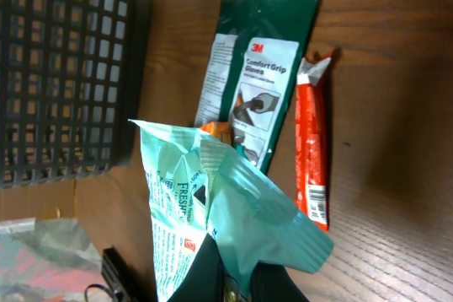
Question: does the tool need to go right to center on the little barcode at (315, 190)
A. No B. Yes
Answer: B

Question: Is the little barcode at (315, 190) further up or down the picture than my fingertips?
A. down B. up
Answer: B

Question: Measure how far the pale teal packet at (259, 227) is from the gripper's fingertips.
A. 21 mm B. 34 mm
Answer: A

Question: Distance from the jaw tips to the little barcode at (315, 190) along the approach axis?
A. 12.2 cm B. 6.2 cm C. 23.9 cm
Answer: A

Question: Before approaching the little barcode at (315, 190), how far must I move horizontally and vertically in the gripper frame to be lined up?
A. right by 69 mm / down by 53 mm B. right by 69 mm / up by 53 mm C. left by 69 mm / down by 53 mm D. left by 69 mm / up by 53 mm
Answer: A

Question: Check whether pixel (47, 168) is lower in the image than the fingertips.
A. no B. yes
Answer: A

